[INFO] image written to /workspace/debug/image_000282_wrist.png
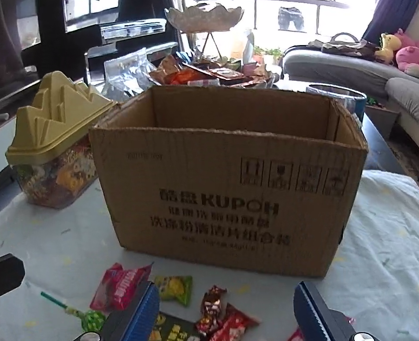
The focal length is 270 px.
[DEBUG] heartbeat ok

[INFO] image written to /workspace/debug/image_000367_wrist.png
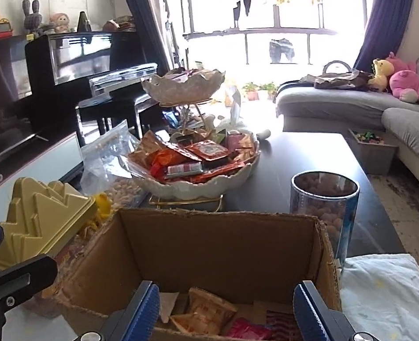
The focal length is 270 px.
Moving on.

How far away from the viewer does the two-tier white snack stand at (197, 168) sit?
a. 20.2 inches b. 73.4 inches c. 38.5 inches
a.
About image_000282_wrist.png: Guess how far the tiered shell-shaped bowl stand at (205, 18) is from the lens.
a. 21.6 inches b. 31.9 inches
a.
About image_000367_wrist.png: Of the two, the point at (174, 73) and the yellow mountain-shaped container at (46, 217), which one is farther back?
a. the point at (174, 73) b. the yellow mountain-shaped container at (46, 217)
a.
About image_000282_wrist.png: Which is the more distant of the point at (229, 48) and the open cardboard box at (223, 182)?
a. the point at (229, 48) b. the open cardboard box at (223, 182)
a.
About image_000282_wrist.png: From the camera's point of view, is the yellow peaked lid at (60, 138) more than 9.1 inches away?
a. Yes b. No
a.
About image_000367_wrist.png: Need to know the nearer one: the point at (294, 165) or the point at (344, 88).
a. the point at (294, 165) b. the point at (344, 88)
a.
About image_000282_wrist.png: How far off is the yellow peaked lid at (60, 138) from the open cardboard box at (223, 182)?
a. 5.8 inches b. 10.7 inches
b.
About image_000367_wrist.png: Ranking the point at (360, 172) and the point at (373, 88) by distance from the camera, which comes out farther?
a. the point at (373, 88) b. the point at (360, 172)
a.
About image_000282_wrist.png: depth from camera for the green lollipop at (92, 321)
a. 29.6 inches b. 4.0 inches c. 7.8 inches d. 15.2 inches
c.
